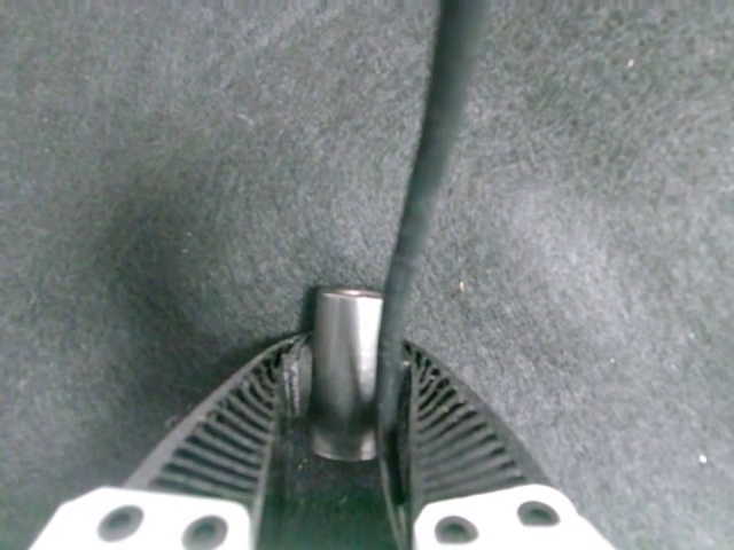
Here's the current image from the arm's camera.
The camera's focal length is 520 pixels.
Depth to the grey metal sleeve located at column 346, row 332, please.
4.3 inches
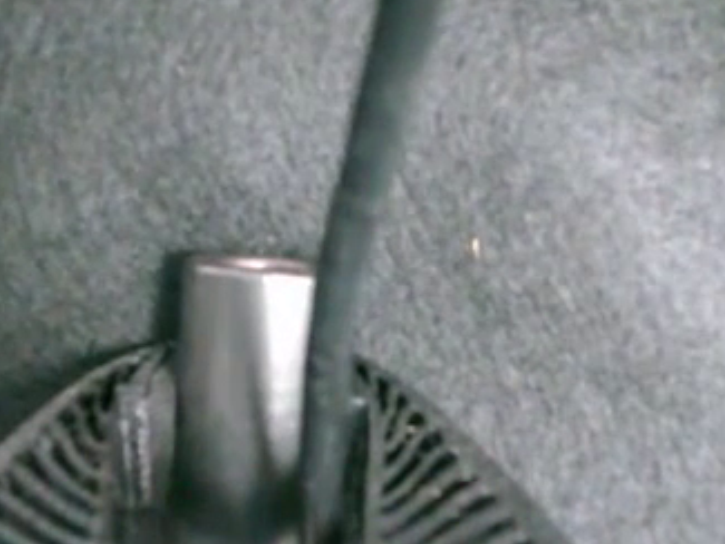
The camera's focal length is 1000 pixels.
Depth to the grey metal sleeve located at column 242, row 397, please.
4.3 inches
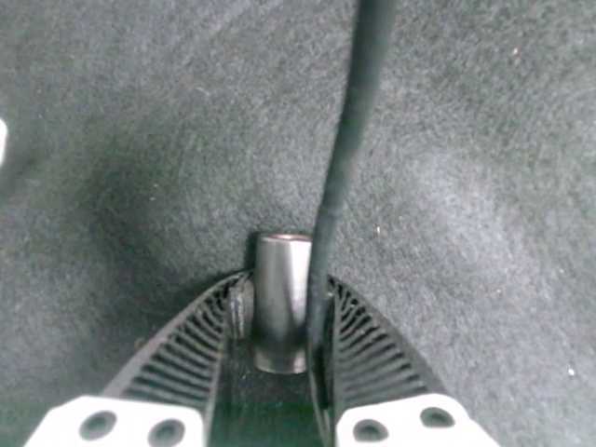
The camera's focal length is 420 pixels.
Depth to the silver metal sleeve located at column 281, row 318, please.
4.3 inches
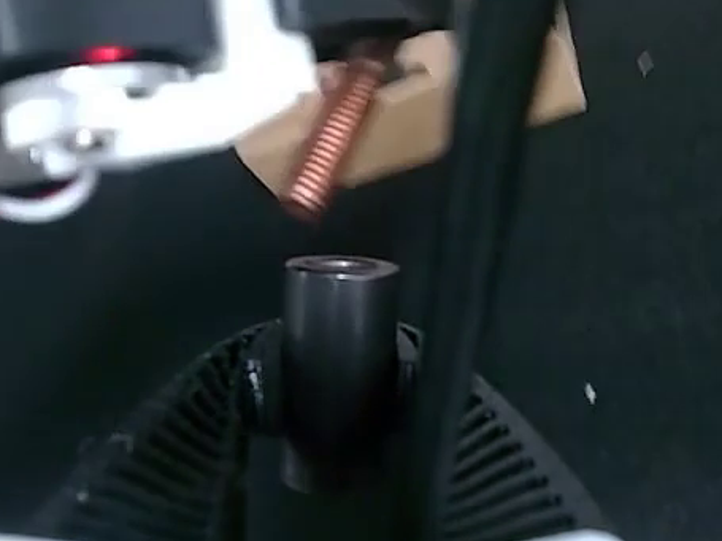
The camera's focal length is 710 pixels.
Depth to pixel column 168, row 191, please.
17.1 inches
